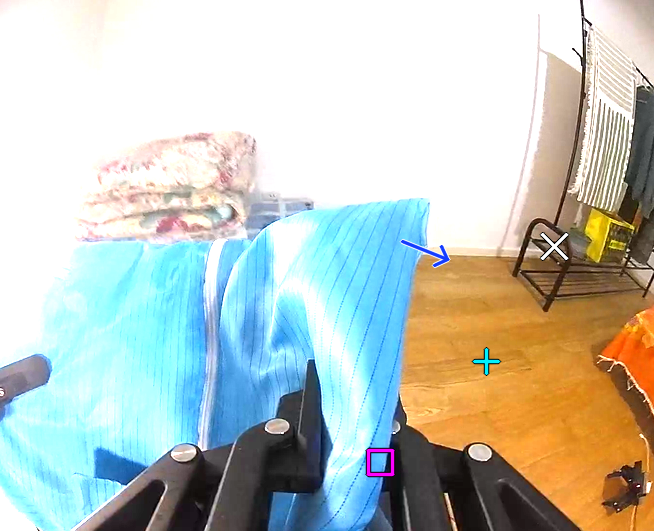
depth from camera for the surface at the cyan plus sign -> The depth is 0.95 m.
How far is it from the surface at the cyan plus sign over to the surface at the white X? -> Around 1.01 m, point to point.
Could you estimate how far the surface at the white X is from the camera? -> It's roughly 1.40 m from the lens.
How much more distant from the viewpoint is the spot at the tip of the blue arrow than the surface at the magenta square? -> About 1.53 m further away.
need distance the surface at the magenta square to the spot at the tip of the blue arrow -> Roughly 1.67 m in a straight line.
